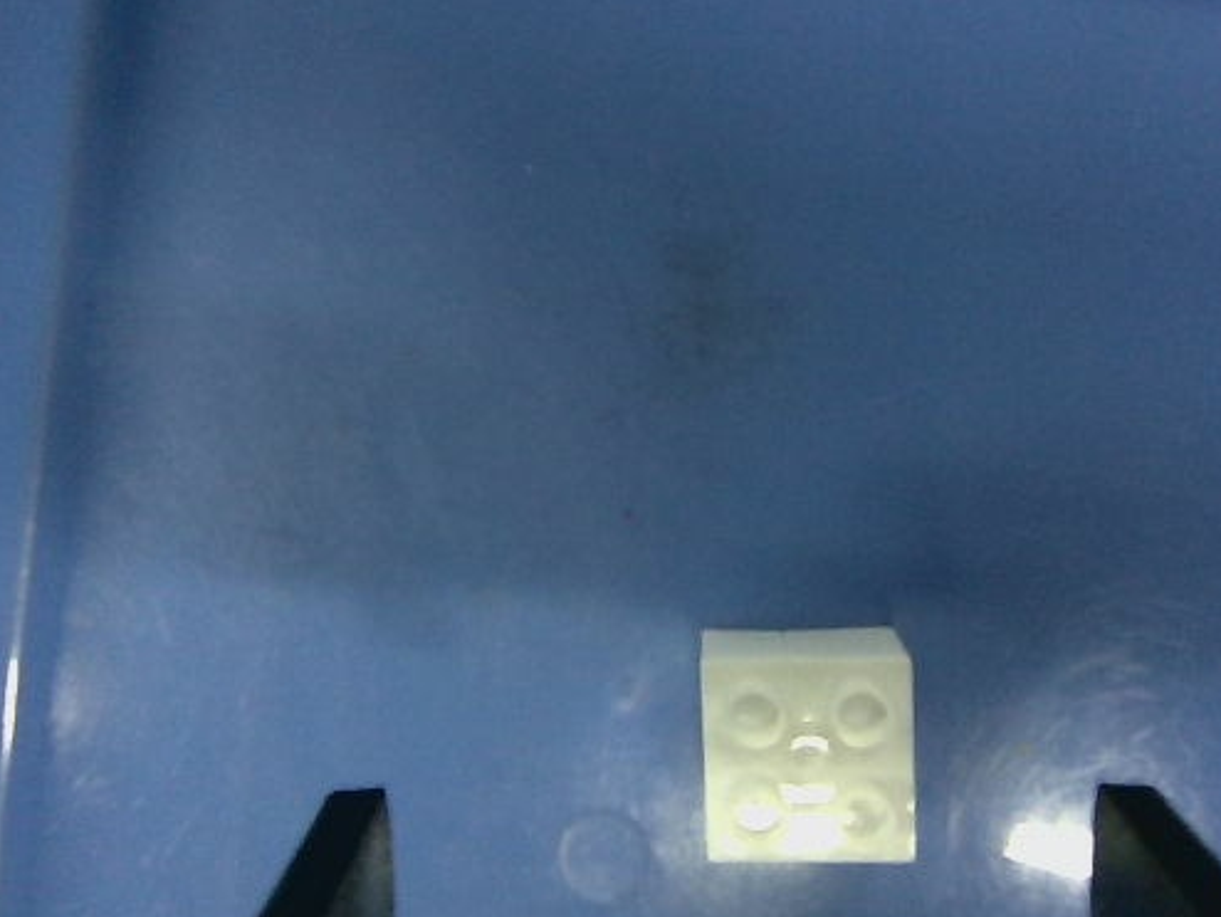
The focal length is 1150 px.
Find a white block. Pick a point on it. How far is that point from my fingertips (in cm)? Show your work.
Where the fingertips would meet: pixel (745, 801), depth ≈ 16.0 cm
White block: pixel (806, 708), depth ≈ 17.1 cm
Ahead = object depth − fingertip depth = 17.1 − 16.0 = 1.1 cm
Right of the fingertips ≈ 1.0 cm
Down from the fingertips ≈ -1.0 cm
Distance = √(ahead² + right² + down²) = √(1.1² + 1.0² + (-1.0)²) = 1.8 cm
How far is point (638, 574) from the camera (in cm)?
19.3
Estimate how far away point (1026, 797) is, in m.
0.19
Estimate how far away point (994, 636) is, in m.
0.19
